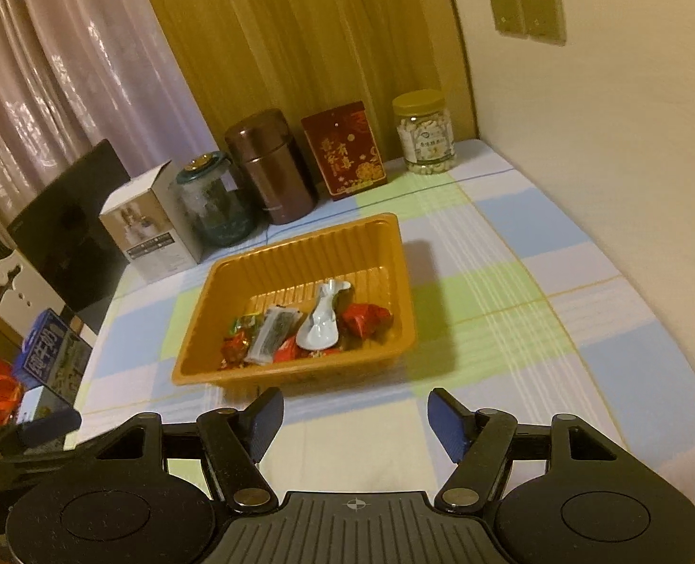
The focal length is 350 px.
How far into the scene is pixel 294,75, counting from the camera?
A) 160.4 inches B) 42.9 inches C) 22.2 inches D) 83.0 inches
C) 22.2 inches
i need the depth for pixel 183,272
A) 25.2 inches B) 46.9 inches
A) 25.2 inches
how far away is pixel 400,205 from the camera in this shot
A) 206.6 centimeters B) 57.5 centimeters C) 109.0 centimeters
B) 57.5 centimeters
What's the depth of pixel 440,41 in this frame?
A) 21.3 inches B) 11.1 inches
A) 21.3 inches
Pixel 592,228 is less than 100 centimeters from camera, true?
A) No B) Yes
B) Yes
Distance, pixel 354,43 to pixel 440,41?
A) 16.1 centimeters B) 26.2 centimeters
A) 16.1 centimeters
